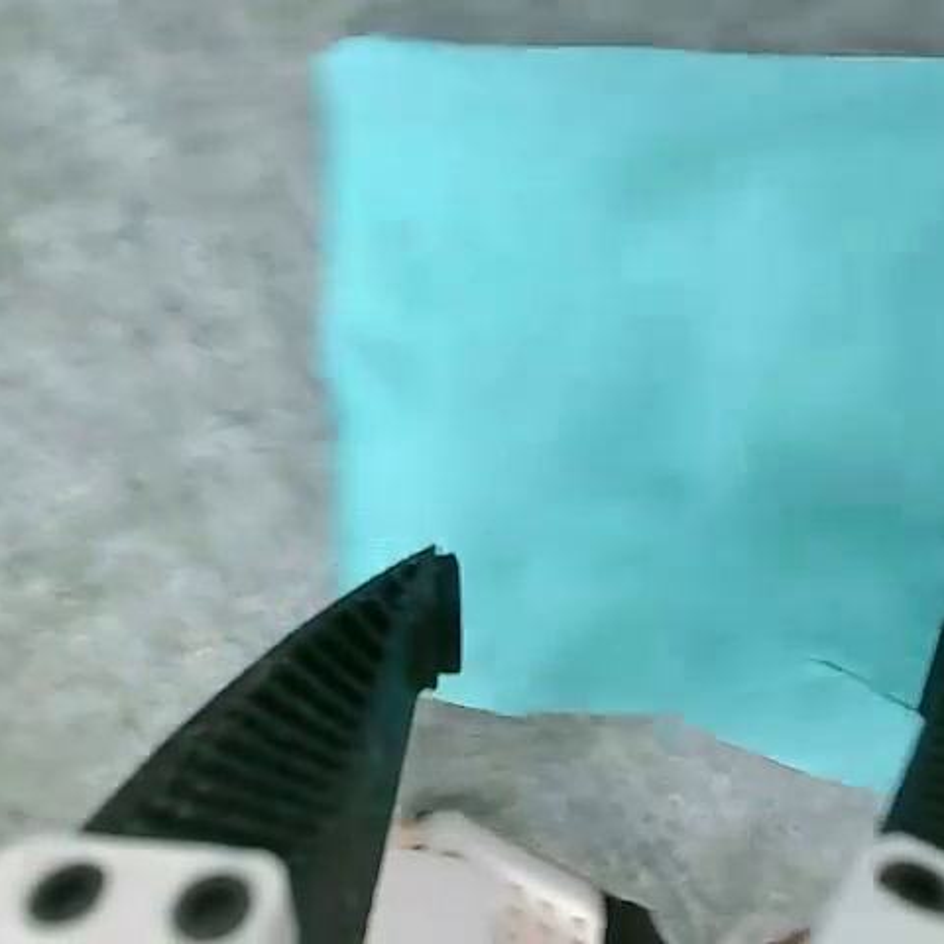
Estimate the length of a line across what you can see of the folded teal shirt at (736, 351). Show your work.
Actual size ≈ 16.5 cm
Edges: (723, 736), (747, 58)
Apparent size = √((747 − 723)² + (736 − 58)²) = 678 px
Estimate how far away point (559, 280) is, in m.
0.194
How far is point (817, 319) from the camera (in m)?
0.188
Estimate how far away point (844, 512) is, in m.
0.209
